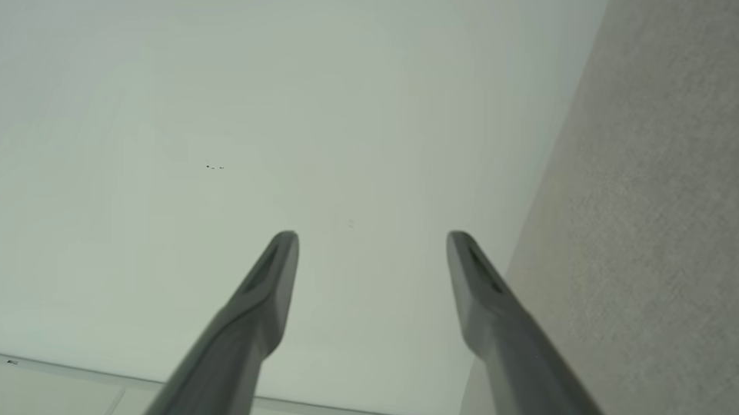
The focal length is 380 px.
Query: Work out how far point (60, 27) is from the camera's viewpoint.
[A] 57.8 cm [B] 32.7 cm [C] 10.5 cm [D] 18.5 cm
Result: [A]
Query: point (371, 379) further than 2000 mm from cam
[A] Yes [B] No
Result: [B]
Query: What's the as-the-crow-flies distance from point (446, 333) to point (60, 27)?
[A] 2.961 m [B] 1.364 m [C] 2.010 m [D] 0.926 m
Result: [D]
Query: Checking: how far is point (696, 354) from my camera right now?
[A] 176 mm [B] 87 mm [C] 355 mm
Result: [A]
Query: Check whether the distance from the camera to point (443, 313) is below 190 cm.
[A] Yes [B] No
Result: [A]
